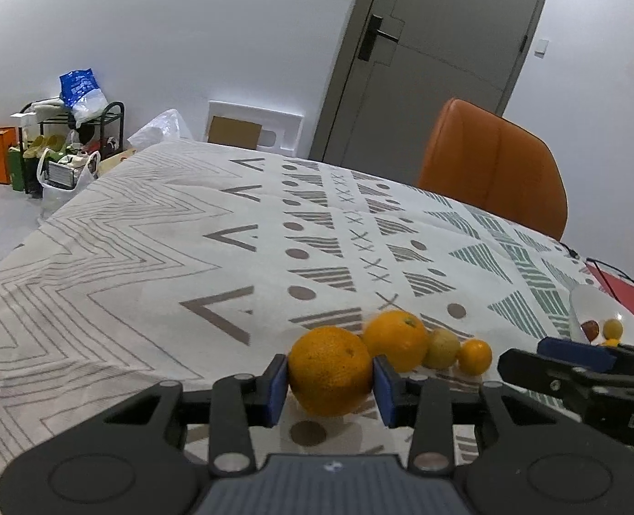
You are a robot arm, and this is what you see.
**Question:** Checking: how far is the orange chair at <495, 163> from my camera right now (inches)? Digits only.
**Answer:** 29.3

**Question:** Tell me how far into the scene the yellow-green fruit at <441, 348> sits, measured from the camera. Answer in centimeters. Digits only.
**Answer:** 20.1

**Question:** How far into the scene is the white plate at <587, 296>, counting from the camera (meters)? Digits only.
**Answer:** 0.299

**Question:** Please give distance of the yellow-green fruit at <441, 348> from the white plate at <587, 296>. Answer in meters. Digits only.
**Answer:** 0.252

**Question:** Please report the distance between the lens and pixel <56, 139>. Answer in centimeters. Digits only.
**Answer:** 135.7

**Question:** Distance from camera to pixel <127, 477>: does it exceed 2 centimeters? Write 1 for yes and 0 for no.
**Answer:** 1

